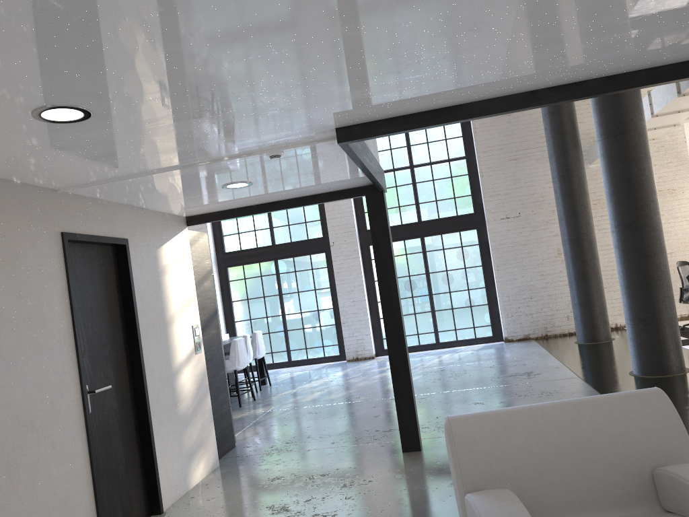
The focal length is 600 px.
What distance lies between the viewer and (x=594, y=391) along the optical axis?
620 cm

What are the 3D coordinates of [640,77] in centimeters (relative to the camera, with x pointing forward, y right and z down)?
(293, 145, -94)

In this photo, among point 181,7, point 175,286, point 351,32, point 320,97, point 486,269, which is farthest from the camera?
point 486,269

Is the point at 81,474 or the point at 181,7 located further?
the point at 81,474

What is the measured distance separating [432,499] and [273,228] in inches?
353

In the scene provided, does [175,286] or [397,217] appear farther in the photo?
[397,217]

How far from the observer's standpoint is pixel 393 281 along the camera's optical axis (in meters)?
5.01

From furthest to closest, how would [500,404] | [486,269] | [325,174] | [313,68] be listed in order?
[486,269]
[500,404]
[325,174]
[313,68]

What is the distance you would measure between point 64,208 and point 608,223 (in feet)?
31.6

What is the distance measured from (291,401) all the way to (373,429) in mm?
2476

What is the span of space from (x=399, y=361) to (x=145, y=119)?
10.1 ft

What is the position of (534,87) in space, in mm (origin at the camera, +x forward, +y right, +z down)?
(2968, 946, -898)

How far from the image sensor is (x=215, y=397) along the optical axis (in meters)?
5.73

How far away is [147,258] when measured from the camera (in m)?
4.67

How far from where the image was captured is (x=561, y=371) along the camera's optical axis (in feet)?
24.6

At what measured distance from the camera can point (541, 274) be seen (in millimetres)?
11006

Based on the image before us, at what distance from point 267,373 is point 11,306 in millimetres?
6893

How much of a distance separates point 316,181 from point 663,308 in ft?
13.9

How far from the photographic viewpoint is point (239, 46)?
2011 mm

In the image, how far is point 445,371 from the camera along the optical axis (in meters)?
8.84

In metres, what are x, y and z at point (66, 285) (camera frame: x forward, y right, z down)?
(3.66, -1.70, 0.11)

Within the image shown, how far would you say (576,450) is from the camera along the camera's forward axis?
2520 mm

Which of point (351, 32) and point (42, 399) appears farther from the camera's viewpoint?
point (42, 399)
